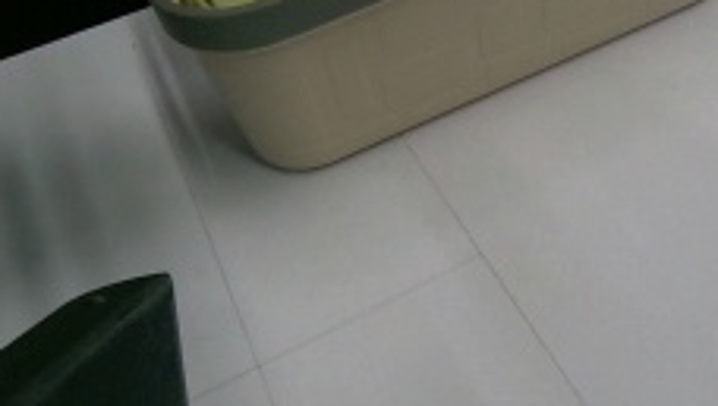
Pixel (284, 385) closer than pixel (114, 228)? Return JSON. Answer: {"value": true}
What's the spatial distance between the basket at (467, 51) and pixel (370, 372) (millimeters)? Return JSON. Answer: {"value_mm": 133}
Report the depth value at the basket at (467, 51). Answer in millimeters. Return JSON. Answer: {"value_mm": 277}
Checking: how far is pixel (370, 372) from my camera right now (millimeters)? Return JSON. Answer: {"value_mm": 237}
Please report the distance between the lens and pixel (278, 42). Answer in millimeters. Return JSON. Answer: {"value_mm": 240}
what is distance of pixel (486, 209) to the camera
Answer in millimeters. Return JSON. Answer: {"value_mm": 269}
